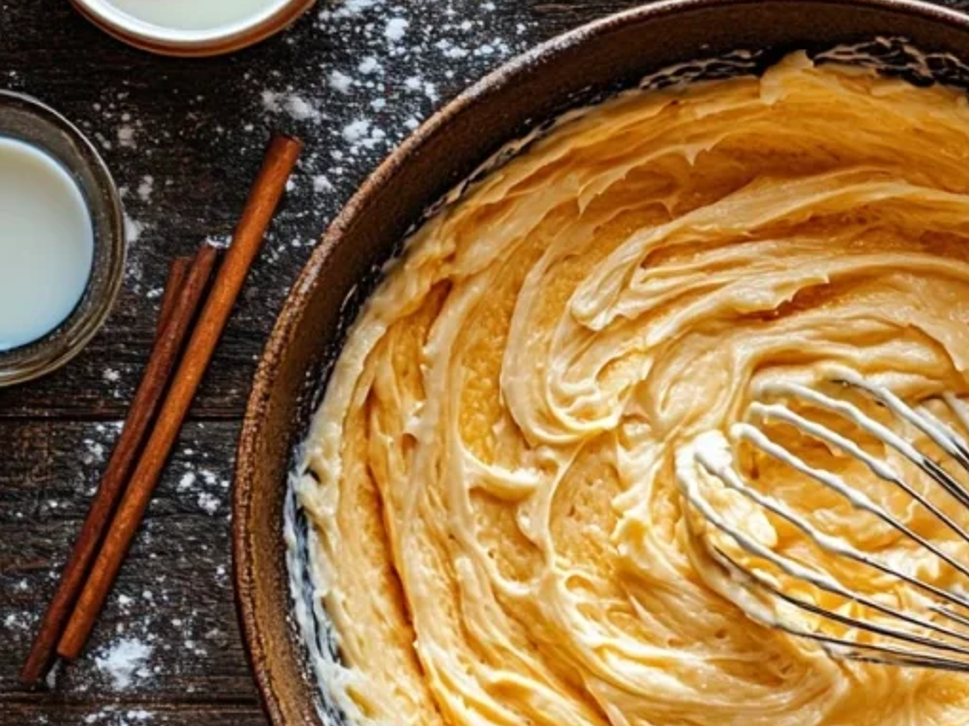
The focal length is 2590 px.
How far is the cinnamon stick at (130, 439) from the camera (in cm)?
65.0
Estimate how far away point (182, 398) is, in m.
0.65
